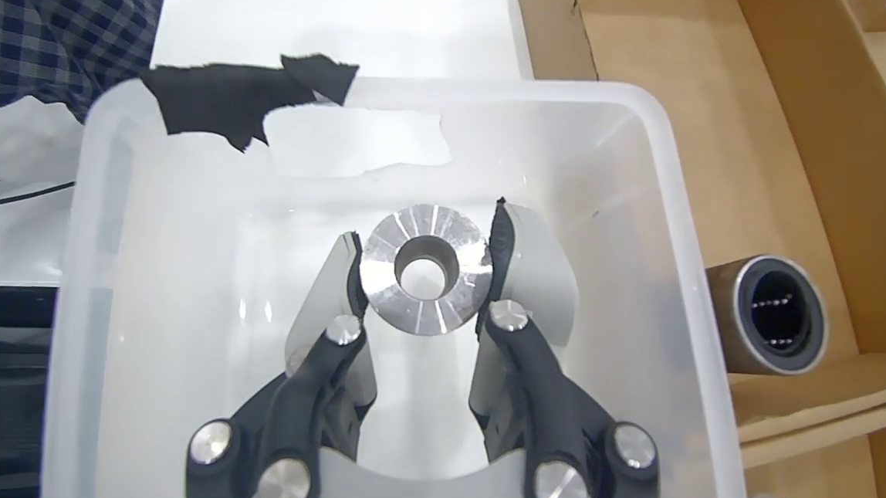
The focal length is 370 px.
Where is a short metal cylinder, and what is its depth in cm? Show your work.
Position in the image: (769, 307)
Edge pixels: (757, 255), (783, 374)
Size in the image = sqrt((783 - 757)**2 + (374 - 255)**2) = 122 px
True size ~ 4.9 cm
Depth = focal length * true size / size in the image = 370 * 4.9 / 122 = 14.9 cm
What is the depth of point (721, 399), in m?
0.107
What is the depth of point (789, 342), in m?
0.148
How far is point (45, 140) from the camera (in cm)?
76.7
